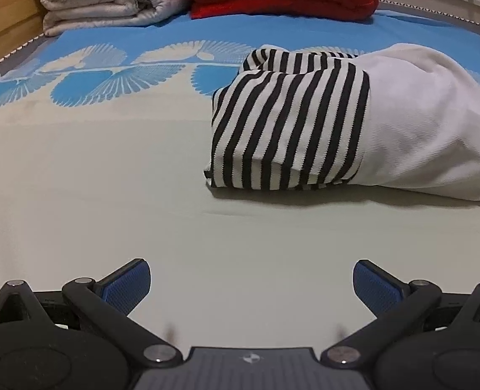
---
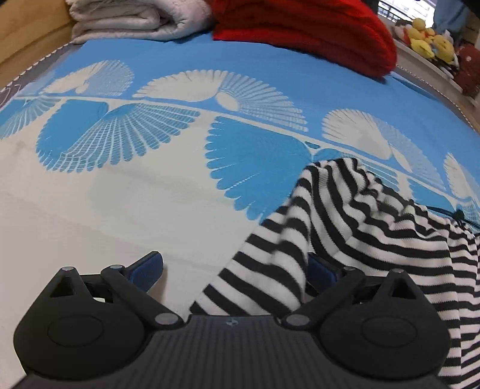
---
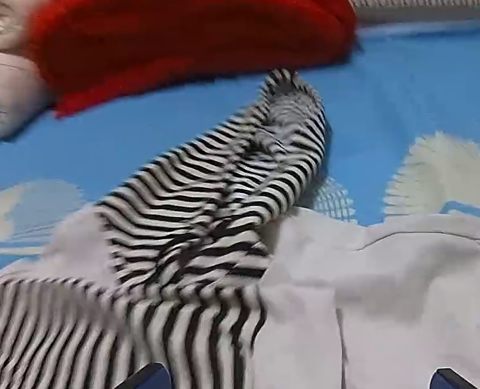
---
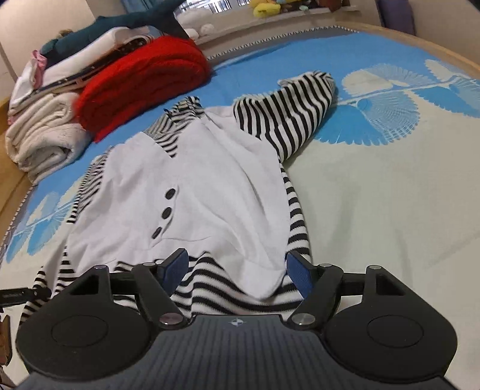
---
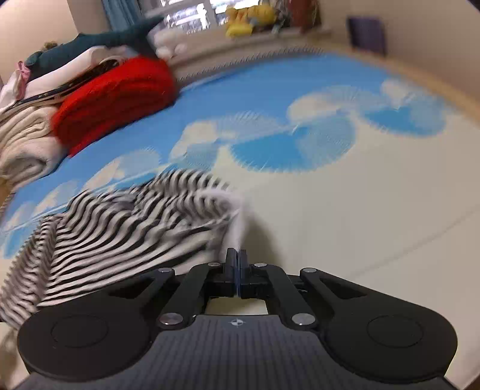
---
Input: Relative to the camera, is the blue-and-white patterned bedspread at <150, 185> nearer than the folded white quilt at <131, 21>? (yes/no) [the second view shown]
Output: yes
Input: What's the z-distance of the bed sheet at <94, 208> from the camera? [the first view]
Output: The picture puts the bed sheet at <94, 208> at a depth of 29.1cm.
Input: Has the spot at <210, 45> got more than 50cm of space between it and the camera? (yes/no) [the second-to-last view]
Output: yes
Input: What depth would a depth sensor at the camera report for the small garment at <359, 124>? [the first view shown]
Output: From where the picture was taken, the small garment at <359, 124> is about 24.6cm away.
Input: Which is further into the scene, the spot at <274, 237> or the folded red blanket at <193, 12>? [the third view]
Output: In terms of distance to the camera, between the spot at <274, 237> and the folded red blanket at <193, 12> the larger belongs to the folded red blanket at <193, 12>.
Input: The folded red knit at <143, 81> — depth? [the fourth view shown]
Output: Looking through the camera, the folded red knit at <143, 81> is about 67.6cm away.
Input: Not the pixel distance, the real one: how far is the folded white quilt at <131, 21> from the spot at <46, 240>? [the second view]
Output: The direct distance between the folded white quilt at <131, 21> and the spot at <46, 240> works out to 68.7cm.
